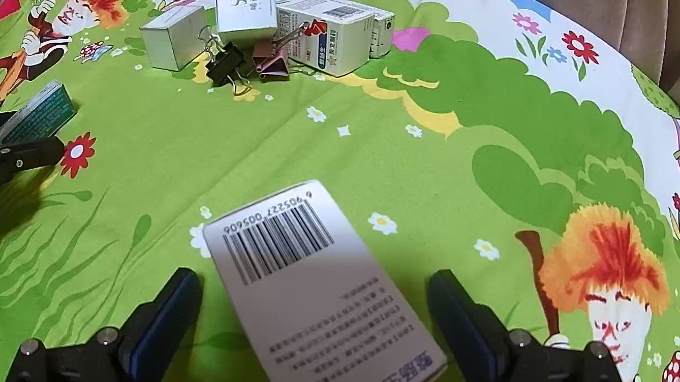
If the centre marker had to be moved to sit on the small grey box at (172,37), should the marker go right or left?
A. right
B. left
B. left
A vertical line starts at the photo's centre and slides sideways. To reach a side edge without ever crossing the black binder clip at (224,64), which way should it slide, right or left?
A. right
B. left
A. right
